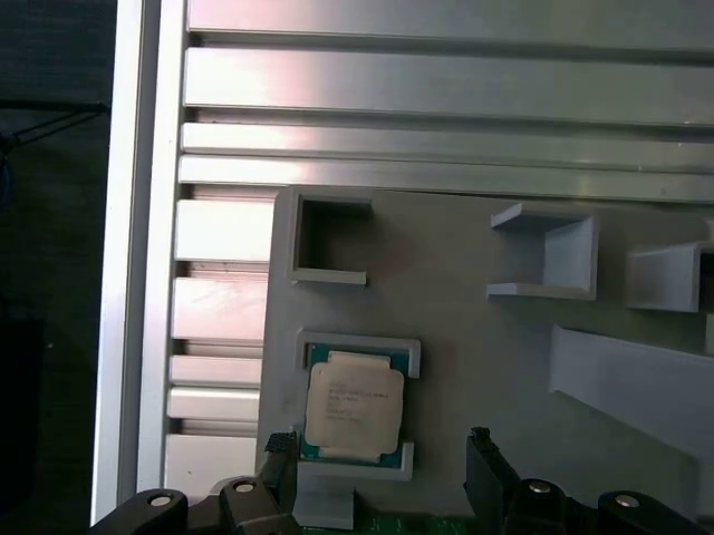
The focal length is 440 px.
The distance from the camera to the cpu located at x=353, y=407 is 20 cm.
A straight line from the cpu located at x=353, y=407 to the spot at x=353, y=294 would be 5 cm long.
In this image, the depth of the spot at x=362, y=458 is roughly 20 cm.
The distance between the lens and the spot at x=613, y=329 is 22 cm.
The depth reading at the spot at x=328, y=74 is 23 cm.
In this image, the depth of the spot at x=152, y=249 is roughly 23 cm.
